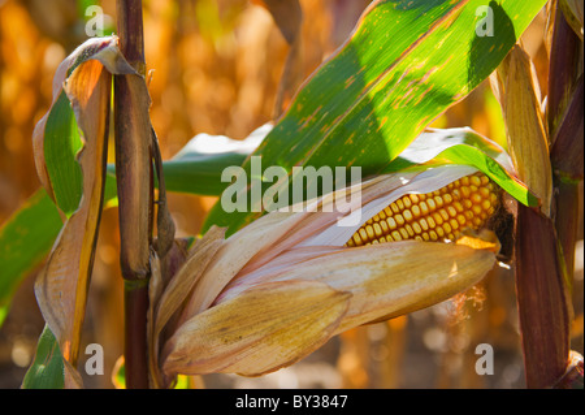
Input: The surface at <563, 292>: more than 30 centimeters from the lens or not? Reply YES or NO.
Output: YES.
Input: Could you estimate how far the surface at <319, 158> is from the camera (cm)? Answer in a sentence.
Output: The surface at <319, 158> appears at a camera distance of 59.9 centimeters.
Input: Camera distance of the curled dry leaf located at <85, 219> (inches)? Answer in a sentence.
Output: The z-distance from the camera to the curled dry leaf located at <85, 219> is 21.0 inches.
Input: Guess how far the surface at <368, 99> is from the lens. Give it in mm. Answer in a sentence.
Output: The surface at <368, 99> appears at a camera distance of 586 millimeters.
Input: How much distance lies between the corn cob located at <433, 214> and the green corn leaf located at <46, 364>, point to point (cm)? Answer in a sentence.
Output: Taking depth into account, the corn cob located at <433, 214> and the green corn leaf located at <46, 364> are 26.4 centimeters apart.
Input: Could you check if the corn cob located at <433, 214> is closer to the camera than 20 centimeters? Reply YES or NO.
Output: NO.
